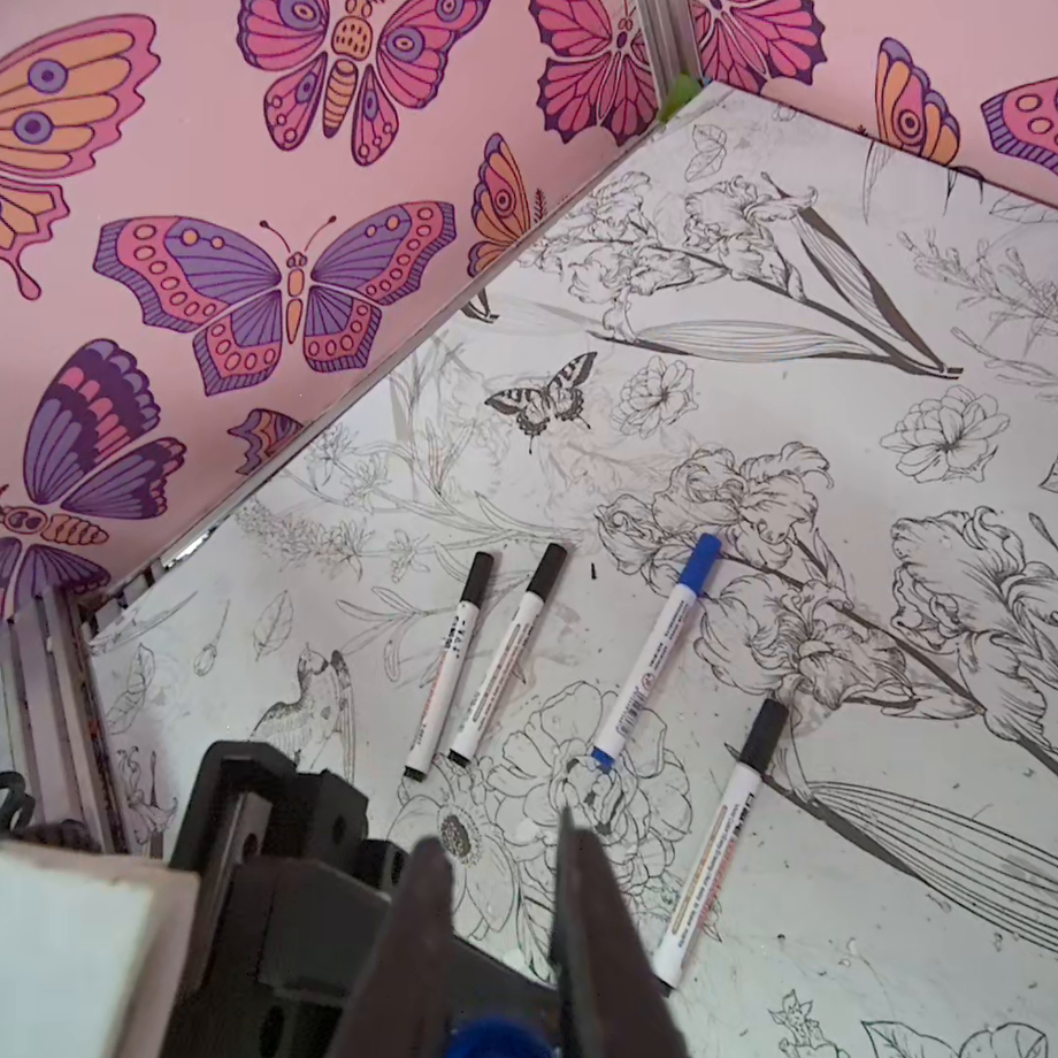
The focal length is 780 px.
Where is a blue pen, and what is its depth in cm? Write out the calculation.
Position in the image: (653, 660)
Endpoints: (598, 763), (716, 536)
Apparent size = √((716 − 598)² + (763 − 536)²) = 256 px
Physical size ≈ 13.7 cm
Distance = focal length × physical size ÷ apparent size = 780 × 13.7 ÷ 256 = 41.7 cm
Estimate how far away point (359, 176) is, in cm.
64.2
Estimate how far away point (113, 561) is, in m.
0.71
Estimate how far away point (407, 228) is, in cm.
69.0
